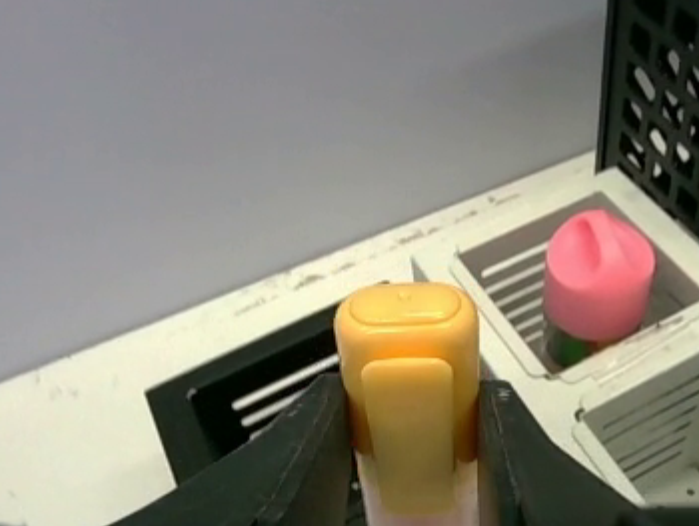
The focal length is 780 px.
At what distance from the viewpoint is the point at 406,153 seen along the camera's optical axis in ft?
1.635

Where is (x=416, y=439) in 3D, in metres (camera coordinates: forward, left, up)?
(0.138, -0.012, -0.032)

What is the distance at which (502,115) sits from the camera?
505 mm

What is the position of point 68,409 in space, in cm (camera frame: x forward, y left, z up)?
(47.7, 16.4, -8.7)

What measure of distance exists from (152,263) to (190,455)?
0.220 meters

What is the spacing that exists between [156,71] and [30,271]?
139 millimetres

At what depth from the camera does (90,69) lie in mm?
398

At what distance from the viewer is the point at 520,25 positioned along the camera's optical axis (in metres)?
0.467

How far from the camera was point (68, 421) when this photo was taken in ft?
1.545

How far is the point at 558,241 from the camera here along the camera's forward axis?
294mm

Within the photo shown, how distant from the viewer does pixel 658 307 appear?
1.019 feet

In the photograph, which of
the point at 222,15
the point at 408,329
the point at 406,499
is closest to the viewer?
the point at 408,329

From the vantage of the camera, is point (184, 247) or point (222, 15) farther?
point (184, 247)

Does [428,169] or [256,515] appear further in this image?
[428,169]

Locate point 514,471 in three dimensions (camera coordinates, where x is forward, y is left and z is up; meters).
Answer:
(0.094, -0.020, -0.026)

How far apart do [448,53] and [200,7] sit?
14.5 cm

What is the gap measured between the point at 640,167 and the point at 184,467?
258 millimetres

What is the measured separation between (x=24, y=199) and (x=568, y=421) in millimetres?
309

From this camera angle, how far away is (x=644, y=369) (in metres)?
0.271

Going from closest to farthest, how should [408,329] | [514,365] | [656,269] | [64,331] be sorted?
[408,329] → [514,365] → [656,269] → [64,331]

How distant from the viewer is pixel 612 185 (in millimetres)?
340

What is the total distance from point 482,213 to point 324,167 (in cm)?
11.5

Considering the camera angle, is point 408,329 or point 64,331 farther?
point 64,331
